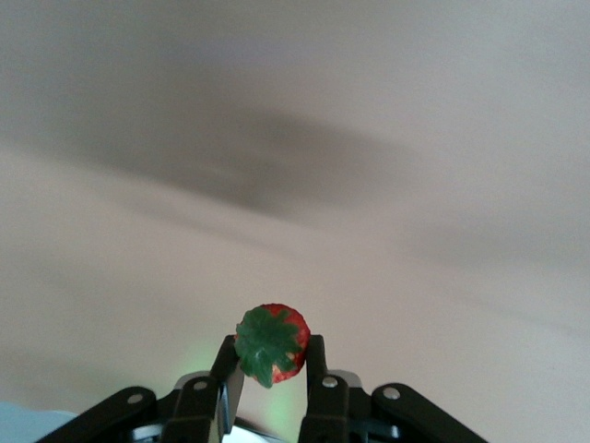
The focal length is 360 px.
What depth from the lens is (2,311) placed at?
449 mm

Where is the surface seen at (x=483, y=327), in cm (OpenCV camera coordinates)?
(15.4, 8.6, 29.3)

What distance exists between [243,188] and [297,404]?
1.158ft

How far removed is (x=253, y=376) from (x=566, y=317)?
10.08 inches

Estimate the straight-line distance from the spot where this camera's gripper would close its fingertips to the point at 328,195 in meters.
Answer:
0.108

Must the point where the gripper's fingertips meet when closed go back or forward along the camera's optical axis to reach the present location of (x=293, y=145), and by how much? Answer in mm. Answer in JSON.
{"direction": "forward", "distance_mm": 49}

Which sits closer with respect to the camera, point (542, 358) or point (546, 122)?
point (546, 122)

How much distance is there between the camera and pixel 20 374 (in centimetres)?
58.8

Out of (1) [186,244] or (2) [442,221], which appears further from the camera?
(1) [186,244]

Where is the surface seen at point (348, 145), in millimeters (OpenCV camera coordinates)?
(29, -45, 206)

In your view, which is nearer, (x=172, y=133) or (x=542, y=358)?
(x=172, y=133)

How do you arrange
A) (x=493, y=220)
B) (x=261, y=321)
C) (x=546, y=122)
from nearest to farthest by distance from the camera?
1. (x=261, y=321)
2. (x=546, y=122)
3. (x=493, y=220)

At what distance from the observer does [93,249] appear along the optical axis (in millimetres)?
323

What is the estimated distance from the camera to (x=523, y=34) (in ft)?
0.506

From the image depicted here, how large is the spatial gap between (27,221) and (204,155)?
0.203m

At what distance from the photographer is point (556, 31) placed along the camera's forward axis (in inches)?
5.97

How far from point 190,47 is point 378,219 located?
0.496 feet

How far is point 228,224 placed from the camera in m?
0.268

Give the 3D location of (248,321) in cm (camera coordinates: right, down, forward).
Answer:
(-2.0, 4.0, 14.4)

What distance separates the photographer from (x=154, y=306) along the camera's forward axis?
0.371 meters

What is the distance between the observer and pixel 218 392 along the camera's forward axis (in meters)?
0.114

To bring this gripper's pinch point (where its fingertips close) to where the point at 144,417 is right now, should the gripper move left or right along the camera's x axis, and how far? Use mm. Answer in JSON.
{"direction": "left", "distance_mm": 34}

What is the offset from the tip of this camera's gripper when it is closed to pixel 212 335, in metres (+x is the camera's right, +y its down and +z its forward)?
(-0.082, 0.063, 0.224)

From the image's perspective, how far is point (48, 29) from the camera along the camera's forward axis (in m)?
0.193

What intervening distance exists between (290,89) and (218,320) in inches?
10.12

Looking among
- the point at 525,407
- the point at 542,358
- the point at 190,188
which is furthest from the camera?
the point at 525,407

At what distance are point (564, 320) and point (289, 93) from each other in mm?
265
